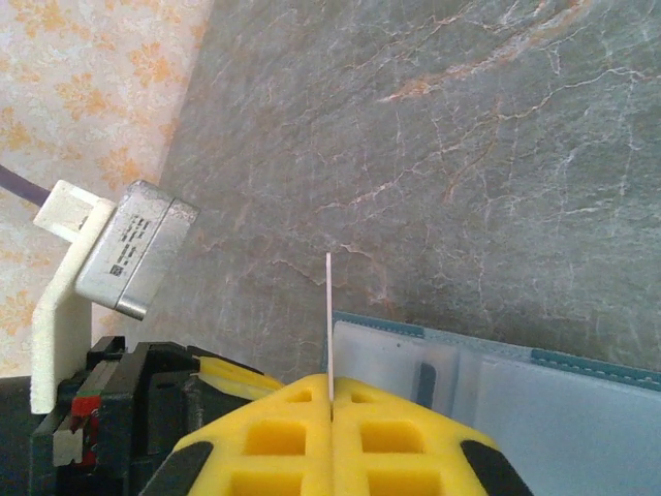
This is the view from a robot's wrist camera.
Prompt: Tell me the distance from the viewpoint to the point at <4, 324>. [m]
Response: approx. 0.511 meters

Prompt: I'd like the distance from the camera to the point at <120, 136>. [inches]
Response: approx. 20.9 inches

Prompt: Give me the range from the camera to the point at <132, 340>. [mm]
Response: approx. 439 millimeters

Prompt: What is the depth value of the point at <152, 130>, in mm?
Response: approx. 550 millimeters

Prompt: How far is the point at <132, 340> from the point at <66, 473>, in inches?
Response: approx. 14.4 inches

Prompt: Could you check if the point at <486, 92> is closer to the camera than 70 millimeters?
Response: no

